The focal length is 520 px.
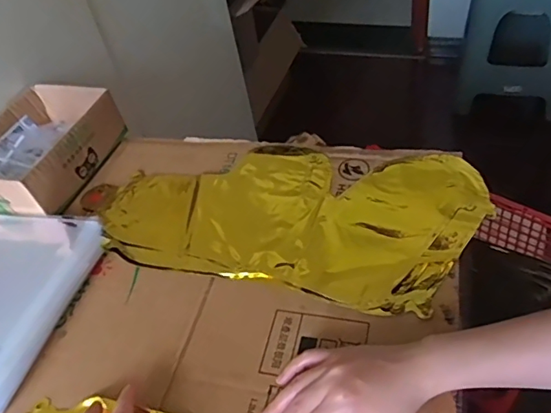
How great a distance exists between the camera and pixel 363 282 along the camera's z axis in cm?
51.4

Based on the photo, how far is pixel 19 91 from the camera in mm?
711

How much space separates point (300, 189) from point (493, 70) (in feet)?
5.810

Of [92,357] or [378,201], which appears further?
[378,201]

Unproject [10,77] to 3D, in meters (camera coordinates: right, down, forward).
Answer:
(-0.346, -0.169, 0.700)

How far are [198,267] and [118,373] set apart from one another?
126 mm

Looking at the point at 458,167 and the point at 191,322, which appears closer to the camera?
the point at 191,322

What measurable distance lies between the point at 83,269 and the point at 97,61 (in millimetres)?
453

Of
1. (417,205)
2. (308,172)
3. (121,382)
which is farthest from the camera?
(308,172)

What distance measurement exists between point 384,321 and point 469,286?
392 mm

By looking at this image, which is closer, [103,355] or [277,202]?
[103,355]

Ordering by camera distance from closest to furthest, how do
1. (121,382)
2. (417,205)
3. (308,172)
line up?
1. (121,382)
2. (417,205)
3. (308,172)

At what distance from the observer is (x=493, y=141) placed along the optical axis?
193.8cm

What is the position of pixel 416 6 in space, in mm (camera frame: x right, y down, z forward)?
(587, -833, 2114)

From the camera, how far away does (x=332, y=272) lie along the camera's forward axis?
52.2 cm

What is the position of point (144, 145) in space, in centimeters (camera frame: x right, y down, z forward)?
(-17.7, -8.3, 71.3)

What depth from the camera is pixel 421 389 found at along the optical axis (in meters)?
0.396

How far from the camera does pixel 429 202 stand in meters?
0.574

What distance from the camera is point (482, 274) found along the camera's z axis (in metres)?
0.806

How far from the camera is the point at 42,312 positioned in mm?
529

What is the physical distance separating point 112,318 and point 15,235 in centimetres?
25.3

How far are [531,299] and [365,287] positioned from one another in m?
0.405

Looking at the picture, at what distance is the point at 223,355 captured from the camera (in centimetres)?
47.7
